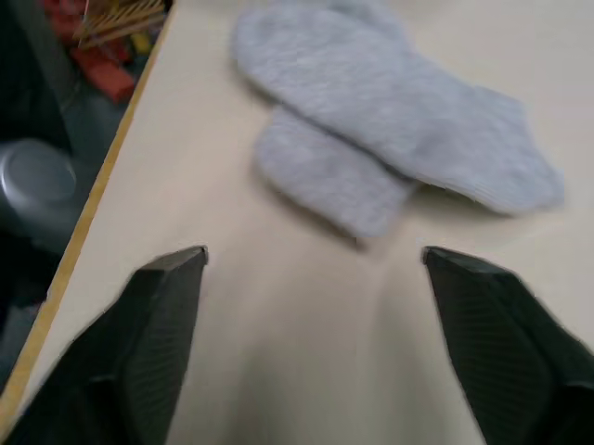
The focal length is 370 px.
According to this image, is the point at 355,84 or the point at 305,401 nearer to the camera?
the point at 305,401

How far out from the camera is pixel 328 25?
20.6 centimetres

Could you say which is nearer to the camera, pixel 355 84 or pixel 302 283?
pixel 302 283

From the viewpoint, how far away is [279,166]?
15.2cm

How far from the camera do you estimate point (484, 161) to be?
5.93 inches

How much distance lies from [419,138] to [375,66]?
58mm

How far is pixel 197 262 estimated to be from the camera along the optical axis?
97 mm

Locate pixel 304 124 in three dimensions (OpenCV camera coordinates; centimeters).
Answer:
(0.3, -4.4, 16.9)

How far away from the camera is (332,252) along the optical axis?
0.132m

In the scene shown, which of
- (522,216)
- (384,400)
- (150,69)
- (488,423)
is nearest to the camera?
(488,423)

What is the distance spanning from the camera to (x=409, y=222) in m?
0.135

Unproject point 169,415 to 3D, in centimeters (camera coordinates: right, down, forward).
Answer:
(-2.6, 4.0, 7.2)

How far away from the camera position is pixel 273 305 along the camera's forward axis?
0.120 metres

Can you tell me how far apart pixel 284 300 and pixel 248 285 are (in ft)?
0.045

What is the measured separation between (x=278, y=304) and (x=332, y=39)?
0.498ft

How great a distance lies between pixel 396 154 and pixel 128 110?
0.146 metres

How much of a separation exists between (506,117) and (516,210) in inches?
2.22

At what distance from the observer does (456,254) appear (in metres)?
0.096

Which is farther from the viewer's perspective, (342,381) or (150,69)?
(150,69)

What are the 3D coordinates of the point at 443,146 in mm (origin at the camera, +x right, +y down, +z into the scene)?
(62, -31, 155)

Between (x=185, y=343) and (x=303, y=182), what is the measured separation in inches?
3.28

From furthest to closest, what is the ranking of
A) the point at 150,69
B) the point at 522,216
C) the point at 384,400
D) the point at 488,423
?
the point at 150,69
the point at 522,216
the point at 384,400
the point at 488,423

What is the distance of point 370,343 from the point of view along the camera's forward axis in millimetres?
110
